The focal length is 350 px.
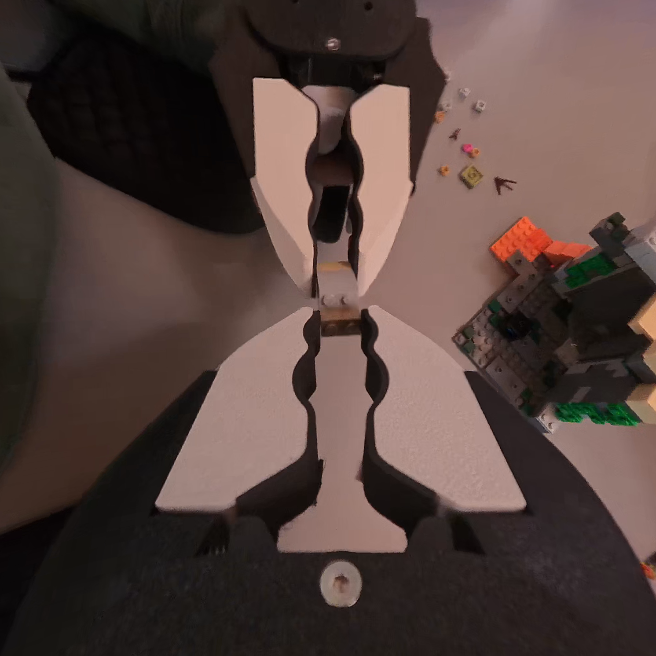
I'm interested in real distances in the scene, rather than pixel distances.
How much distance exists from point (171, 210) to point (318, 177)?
115 mm

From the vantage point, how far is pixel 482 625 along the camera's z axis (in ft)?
0.144

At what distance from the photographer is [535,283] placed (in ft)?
0.936

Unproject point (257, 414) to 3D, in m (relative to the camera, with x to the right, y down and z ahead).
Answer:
(-0.016, 0.020, 0.082)

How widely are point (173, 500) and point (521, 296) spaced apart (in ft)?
0.955

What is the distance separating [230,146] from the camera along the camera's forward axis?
25.8 centimetres

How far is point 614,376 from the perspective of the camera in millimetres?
224

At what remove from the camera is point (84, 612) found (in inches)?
1.99

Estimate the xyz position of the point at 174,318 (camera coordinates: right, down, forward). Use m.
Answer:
(-0.104, -0.007, 0.248)

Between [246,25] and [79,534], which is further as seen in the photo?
[246,25]

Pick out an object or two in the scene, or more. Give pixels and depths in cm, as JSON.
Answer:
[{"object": "half-built model", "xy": [604, 324], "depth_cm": 27.1}]

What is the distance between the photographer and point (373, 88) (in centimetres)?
16.0

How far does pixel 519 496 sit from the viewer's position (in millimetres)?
63

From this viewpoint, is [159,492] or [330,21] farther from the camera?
[330,21]

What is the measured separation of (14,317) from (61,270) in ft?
0.155

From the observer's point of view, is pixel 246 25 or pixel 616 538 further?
pixel 246 25

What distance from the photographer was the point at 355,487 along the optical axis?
24.0cm

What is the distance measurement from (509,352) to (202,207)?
0.252 metres
